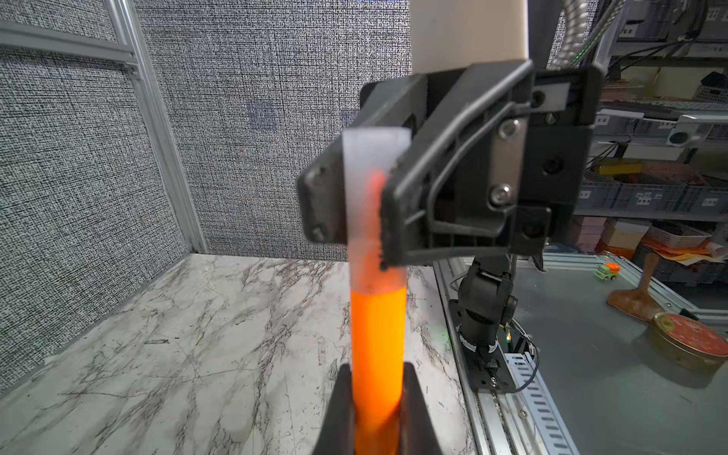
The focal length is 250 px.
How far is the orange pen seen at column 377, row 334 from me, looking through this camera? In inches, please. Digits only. 2.7
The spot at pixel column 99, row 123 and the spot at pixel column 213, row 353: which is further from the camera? spot at pixel column 99, row 123
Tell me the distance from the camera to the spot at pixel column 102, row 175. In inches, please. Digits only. 22.2
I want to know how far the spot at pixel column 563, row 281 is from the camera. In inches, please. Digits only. 26.1
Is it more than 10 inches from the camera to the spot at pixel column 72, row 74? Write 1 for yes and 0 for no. 1
